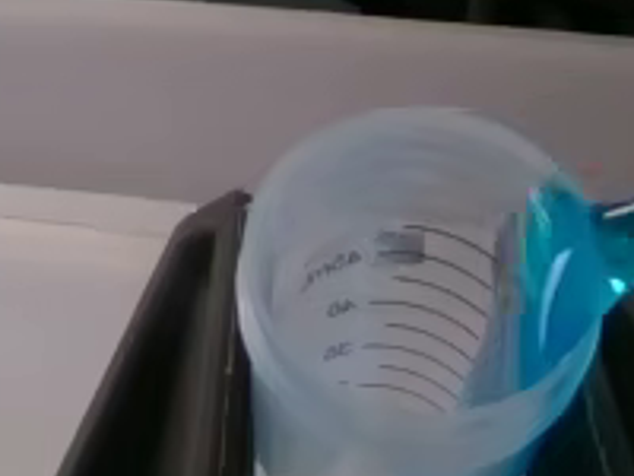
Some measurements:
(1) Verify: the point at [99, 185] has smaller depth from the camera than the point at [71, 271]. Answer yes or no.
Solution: no
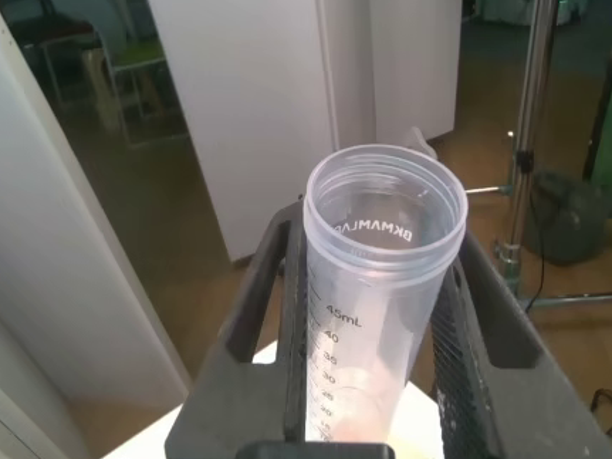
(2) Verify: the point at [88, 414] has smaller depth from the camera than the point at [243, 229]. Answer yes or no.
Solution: yes
